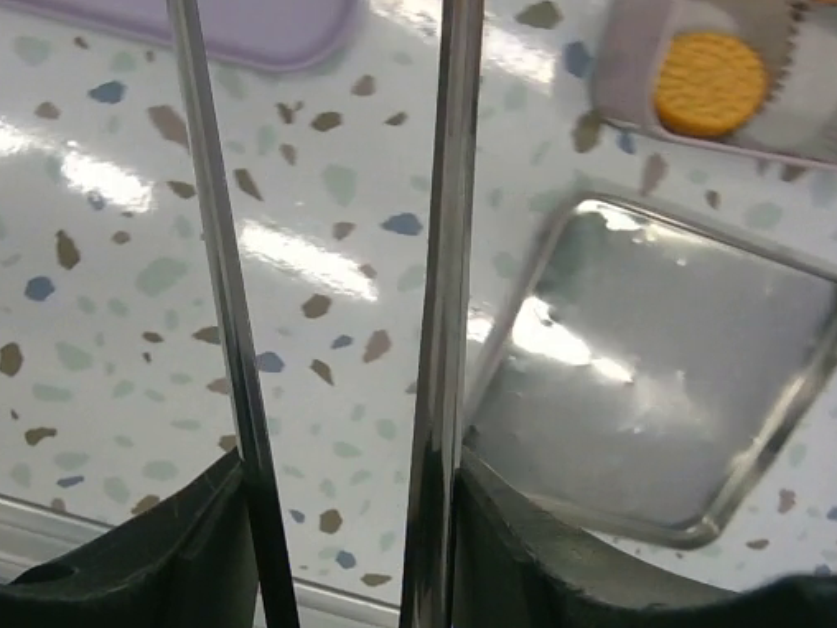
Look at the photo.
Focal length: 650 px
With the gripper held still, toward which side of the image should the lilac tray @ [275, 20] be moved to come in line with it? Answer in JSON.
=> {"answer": "right"}
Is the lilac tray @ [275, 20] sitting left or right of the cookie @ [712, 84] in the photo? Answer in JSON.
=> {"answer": "left"}
